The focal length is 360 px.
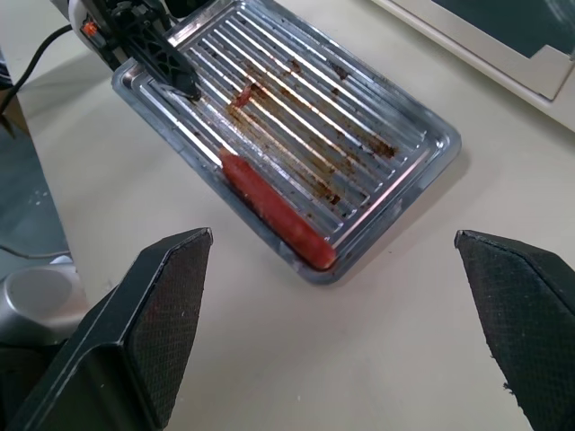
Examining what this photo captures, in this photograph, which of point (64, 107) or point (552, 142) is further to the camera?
point (64, 107)

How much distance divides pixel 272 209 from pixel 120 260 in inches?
4.35

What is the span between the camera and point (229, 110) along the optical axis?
28.8 centimetres

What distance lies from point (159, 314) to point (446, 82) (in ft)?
0.95

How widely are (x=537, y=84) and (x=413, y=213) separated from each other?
0.10m

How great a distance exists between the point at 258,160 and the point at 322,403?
0.17m

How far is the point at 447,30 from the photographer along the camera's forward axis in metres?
0.25

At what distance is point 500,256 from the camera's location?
8.0cm

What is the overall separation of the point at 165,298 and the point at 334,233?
0.552 ft

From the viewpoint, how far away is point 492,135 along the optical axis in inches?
9.86

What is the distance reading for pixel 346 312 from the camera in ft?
0.66

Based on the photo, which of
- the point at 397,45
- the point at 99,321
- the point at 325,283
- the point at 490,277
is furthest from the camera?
the point at 397,45

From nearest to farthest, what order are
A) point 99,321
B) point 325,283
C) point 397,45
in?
point 99,321, point 325,283, point 397,45

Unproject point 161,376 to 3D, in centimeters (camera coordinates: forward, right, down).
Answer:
(6.6, -2.3, 3.0)

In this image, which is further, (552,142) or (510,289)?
(552,142)

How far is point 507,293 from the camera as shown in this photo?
0.255ft

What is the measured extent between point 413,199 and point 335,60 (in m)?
0.14

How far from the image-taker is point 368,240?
0.730 ft

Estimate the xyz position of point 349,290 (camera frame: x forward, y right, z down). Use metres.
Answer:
(0.207, 0.039, 0.044)

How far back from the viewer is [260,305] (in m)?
0.21

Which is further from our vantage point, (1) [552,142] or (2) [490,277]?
(1) [552,142]

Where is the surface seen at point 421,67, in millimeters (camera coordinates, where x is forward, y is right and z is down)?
(288, 113, -121)

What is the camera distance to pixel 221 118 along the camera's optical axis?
28.5 cm
